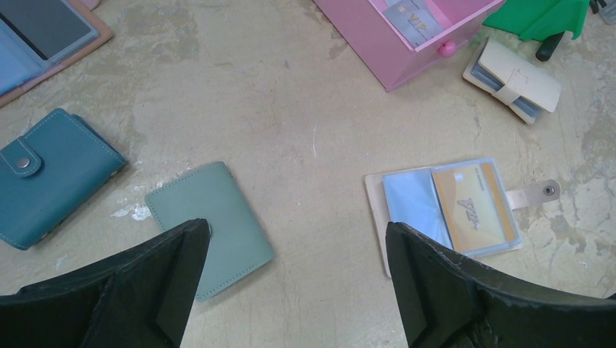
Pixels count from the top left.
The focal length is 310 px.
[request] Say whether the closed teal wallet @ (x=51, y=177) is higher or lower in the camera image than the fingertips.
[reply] higher
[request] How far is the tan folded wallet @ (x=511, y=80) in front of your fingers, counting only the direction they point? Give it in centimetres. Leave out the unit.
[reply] 24.2
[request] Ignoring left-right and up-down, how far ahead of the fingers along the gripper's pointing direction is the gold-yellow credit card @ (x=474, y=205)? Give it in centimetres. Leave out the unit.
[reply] 11.2
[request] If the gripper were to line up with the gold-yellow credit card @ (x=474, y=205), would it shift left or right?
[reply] right
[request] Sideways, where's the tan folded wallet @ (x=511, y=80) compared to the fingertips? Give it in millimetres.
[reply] right: 239
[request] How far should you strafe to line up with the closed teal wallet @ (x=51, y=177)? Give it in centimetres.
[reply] left: 21.5
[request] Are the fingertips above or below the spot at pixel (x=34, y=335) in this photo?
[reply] above
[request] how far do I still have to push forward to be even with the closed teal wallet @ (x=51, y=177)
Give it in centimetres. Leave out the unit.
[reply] 9.3
